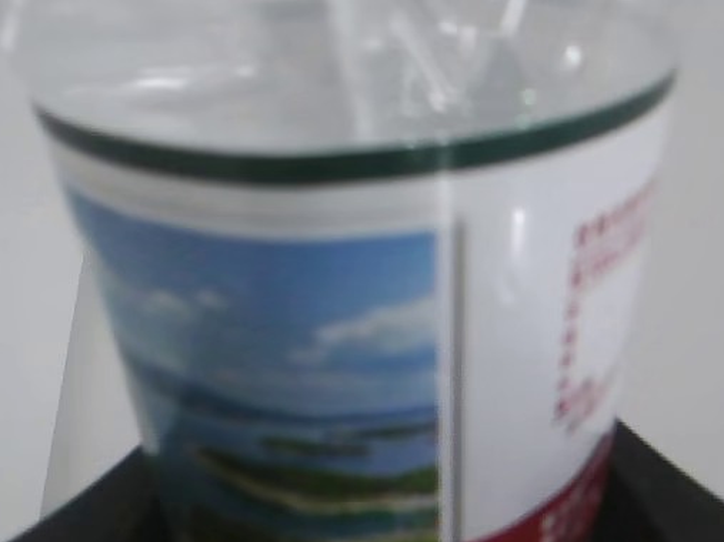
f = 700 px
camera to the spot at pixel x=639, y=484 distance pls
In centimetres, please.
8.6 centimetres.
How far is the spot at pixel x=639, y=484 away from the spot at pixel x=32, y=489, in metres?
0.194 metres.
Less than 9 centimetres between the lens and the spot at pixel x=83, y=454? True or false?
False.
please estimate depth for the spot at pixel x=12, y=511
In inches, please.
8.6 inches.
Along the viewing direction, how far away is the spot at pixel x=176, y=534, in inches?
3.6 inches.
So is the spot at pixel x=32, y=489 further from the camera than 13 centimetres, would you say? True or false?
True.
